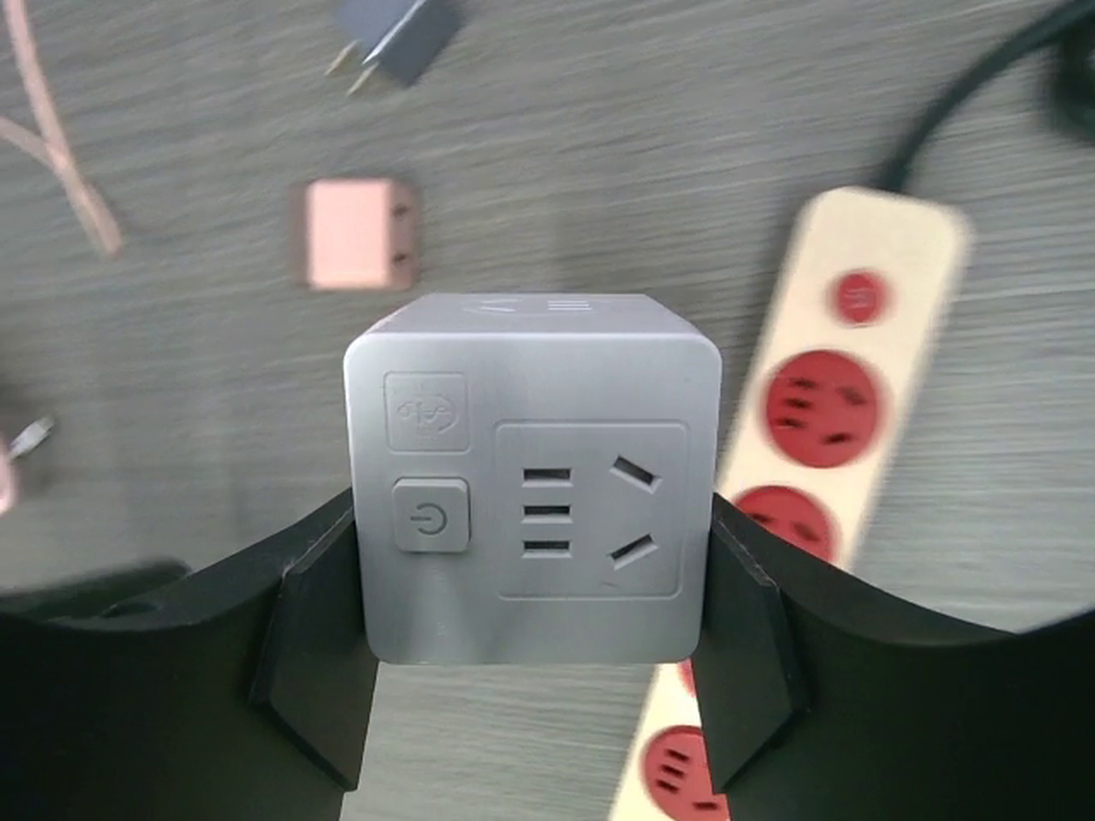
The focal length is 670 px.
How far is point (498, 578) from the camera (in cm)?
11.3
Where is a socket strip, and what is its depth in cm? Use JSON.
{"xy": [847, 366], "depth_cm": 20.1}
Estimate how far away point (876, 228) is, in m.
0.195
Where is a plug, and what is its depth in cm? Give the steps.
Location: (534, 496)
Edge pixels: (353, 478), (712, 478)
Apparent size = 712 − 353 = 359 px
Physical size ≈ 5.8 cm
Distance from the camera = focal length × physical size / apparent size = 670 × 5.8 / 359 = 10.8 cm
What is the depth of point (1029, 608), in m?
0.221
